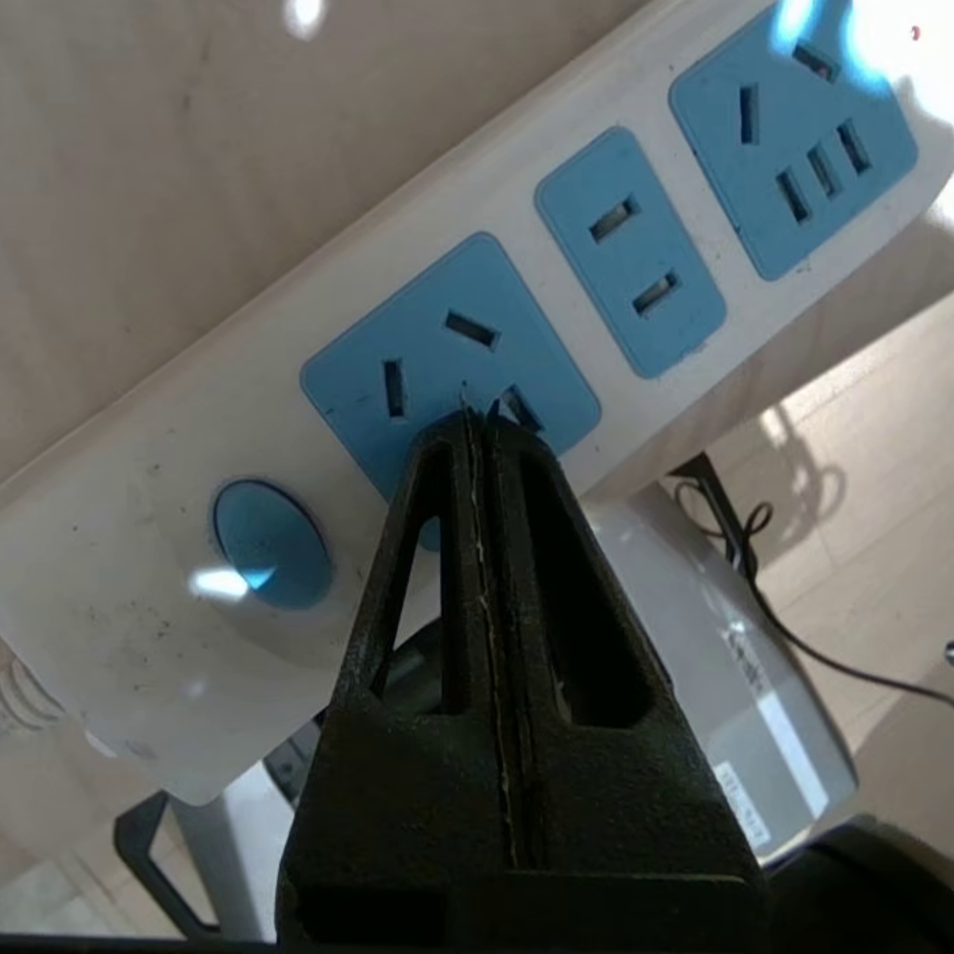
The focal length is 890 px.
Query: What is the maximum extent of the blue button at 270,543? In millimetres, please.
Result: 24 millimetres
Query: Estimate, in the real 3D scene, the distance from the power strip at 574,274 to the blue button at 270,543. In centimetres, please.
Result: 6.7 centimetres
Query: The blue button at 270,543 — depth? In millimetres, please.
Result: 146 millimetres
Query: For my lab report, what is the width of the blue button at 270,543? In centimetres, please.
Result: 1.5 centimetres
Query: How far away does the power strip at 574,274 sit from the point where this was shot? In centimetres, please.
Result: 14.8 centimetres
